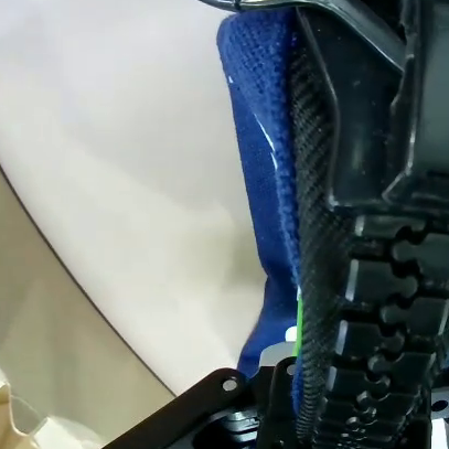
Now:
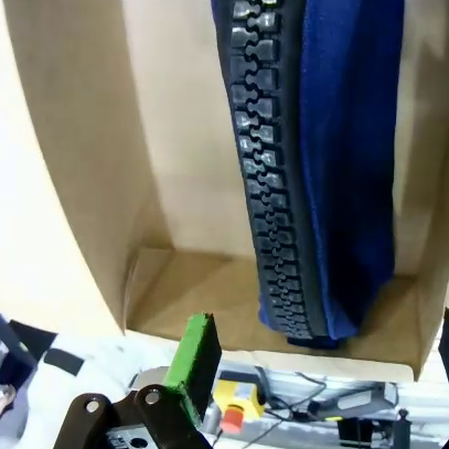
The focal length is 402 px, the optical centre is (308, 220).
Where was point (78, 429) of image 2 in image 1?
on the gripper
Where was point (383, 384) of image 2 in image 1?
hidden
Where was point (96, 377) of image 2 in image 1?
out of view
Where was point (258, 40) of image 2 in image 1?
moved
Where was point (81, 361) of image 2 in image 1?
out of view
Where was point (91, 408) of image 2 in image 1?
on the gripper
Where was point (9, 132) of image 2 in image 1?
out of view
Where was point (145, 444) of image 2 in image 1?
on the gripper
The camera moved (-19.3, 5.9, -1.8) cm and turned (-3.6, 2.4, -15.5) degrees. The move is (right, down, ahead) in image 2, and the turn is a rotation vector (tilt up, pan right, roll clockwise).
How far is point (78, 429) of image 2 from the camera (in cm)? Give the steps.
Match in image 1: it moves with the camera, so can't triangulate
Depth by eye ~ 8.2 cm
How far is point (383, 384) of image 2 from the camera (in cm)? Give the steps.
Match in image 1: hidden, so can't triangulate
Depth by eye ~ 61.2 cm
